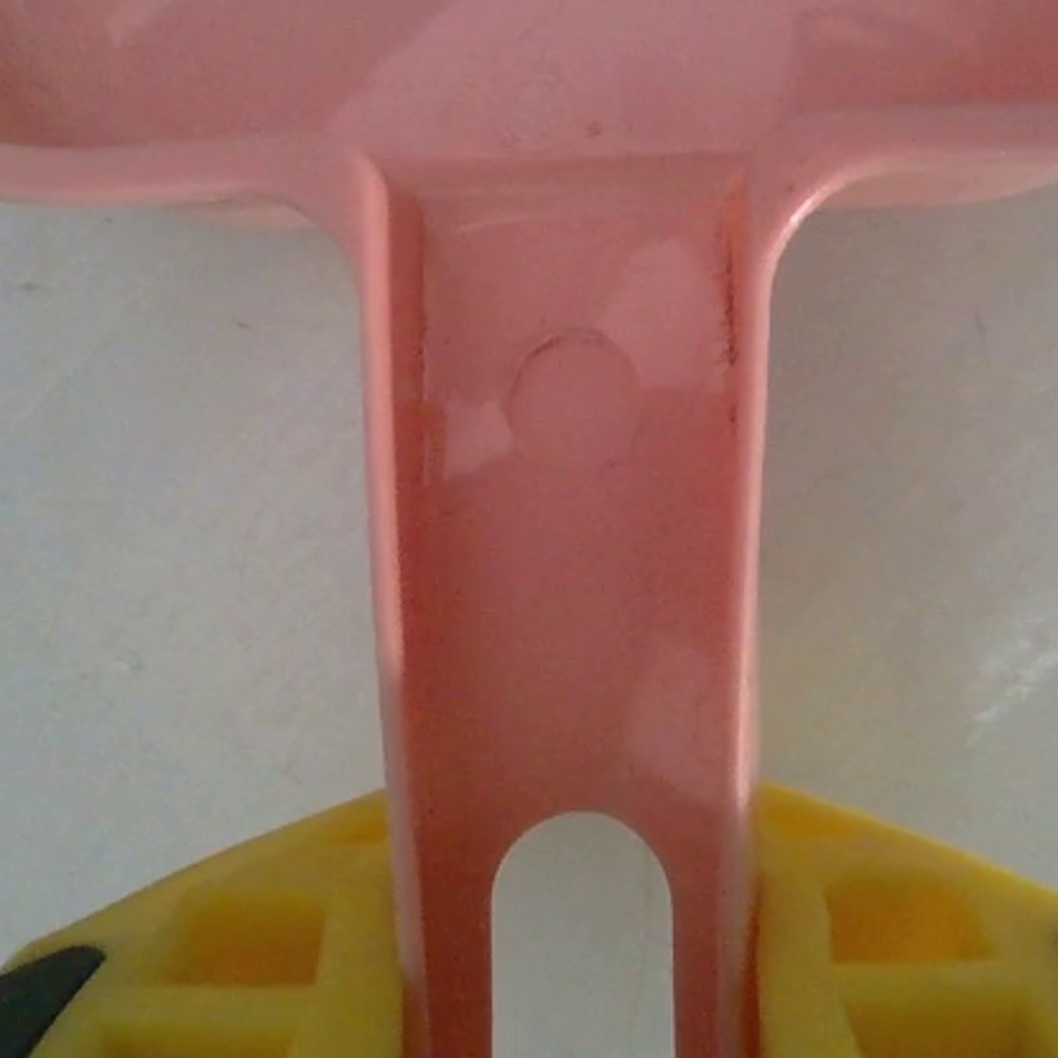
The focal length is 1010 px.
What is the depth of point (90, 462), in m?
0.12
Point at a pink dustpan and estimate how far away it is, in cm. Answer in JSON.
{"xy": [562, 90], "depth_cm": 10.1}
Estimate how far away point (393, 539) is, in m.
0.07
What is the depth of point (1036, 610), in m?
0.10
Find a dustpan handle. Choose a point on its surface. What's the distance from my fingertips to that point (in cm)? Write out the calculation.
Where the fingertips would meet: pixel (584, 833), depth: about 9.4 cm
Dustpan handle: pixel (562, 340), depth: about 7.4 cm
Ahead = object depth - fingertip depth = 7.4 - 9.4 = -2.0 cm
Right of the fingertips: about -0.2 cm
Down from the fingertips: about -4.4 cm
Distance = sqrt(ahead^2 + right^2 + down^2) = sqrt((-2.0)^2 + (-0.2)^2 + (-4.4)^2) = 4.8 cm
